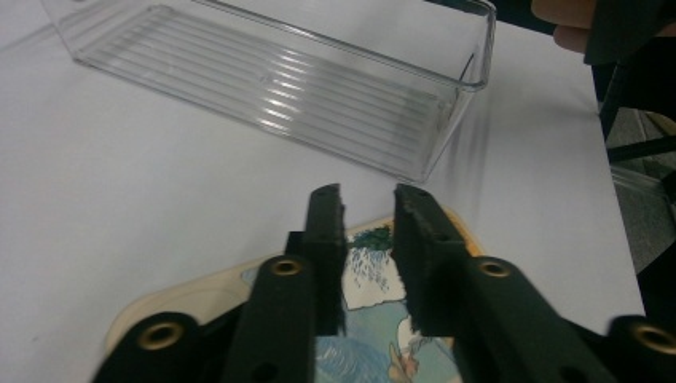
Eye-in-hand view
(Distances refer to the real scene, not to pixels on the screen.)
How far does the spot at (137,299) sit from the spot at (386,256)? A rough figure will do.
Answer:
That's roughly 0.11 m.
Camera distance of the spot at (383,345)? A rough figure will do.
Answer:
Around 0.14 m.
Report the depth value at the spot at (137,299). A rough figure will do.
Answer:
Approximately 0.15 m.
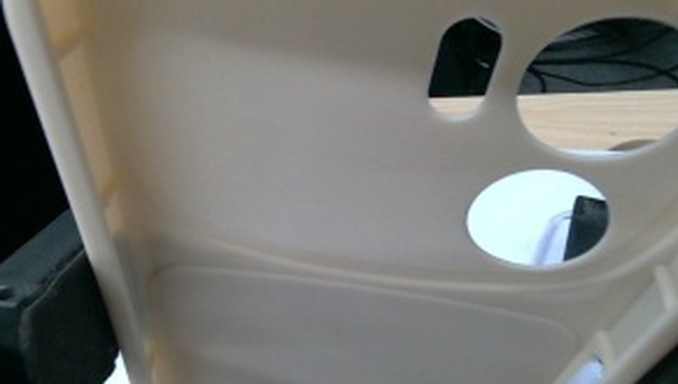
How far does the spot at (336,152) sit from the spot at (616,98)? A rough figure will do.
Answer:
That's roughly 0.40 m.
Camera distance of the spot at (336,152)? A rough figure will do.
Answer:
Around 0.06 m.
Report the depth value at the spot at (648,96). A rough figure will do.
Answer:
Approximately 0.39 m.
